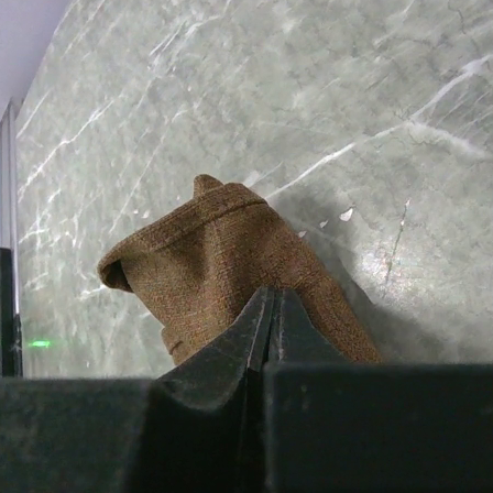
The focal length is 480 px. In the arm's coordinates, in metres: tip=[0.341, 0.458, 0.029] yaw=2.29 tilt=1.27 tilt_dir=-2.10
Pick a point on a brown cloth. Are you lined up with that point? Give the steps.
Brown cloth: at (219, 249)
Where the gripper would land if lowered vertically: (320, 303)
Offset right in the picture ≈ -0.014 m
Offset up in the picture ≈ 0.016 m
Picture right, in the arm's axes = (cos(yaw), sin(yaw)) = (cos(2.29), sin(2.29)) = (-0.659, 0.752)
Picture up, in the arm's axes = (-sin(yaw), cos(yaw)) = (-0.752, -0.659)
Move = offset right × picture right + offset up × picture up = -0.014 × (-0.659, 0.752) + 0.016 × (-0.752, -0.659) = (-0.003, -0.021) m
Goal = tip + move = (0.341, 0.458) + (-0.003, -0.021) = (0.338, 0.437) m
Distance to move = √((-0.003)² + (-0.021)²) = 0.021 m
Lined up (within 0.02 m)? 0.021 ≥ 0.02, so no
